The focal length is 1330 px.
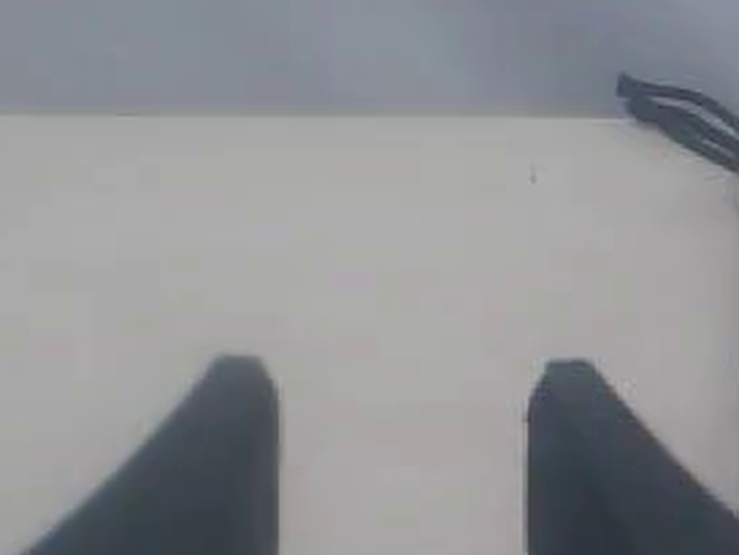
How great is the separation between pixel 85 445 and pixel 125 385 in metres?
0.04

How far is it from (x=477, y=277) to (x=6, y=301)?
18.9 cm

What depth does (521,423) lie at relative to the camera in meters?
0.48

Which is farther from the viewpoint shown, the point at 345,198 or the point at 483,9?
the point at 483,9

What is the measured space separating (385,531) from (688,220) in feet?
0.82

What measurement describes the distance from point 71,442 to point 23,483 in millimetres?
23

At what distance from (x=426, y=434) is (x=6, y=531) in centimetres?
14.2

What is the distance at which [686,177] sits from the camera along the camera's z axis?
648 mm

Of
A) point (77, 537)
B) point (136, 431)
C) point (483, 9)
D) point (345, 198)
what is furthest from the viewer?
point (483, 9)

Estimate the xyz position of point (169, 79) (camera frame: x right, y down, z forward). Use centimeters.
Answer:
(-12.0, -11.8, 79.3)

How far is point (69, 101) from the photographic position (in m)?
0.79

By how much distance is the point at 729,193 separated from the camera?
2.088ft

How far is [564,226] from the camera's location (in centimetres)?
60.1

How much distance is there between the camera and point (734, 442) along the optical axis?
18.75 inches

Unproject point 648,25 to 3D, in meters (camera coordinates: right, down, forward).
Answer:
(0.177, -0.159, 0.829)

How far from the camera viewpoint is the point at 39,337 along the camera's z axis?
50.8cm

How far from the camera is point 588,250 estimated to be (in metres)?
0.58

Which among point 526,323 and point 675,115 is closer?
point 526,323

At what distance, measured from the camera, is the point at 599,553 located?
0.09m

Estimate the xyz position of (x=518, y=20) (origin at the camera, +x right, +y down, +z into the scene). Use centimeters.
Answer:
(9.2, -15.9, 81.1)

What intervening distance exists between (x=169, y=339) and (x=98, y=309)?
0.04 m

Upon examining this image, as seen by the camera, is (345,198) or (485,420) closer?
(485,420)

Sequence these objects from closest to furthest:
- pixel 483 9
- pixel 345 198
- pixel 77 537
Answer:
pixel 77 537 → pixel 345 198 → pixel 483 9
